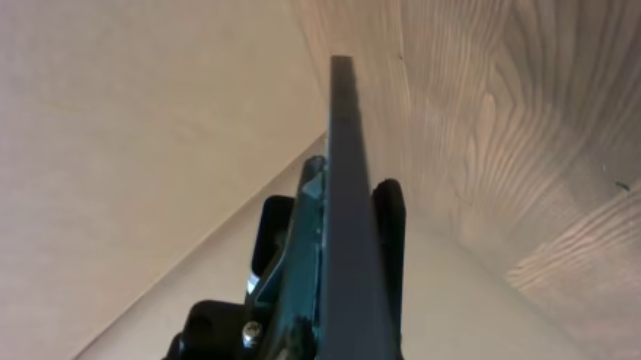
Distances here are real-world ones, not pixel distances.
How far off is the point at (468, 295) from the point at (15, 149)? A rough figure will do. -> Straight line: 26 in.
Are the camera and the phone at (348, 209) more than 6 in apart? Reply YES or NO. -> NO
Measured from the camera, is the point at (15, 171) farther than the point at (155, 137)? Reply YES or NO. -> NO
Range to the point at (15, 149)? A rough figure will do. -> Its depth is about 17 in.
Would the point at (396, 139) be more than 12 in from the camera in this shot? Reply YES or NO. -> YES
distance from camera to the point at (193, 44)? A rough figure will do. -> 19 in or so.
From the viewpoint of this shot, is the point at (468, 295) under 71 in away? Reply YES or NO. -> YES
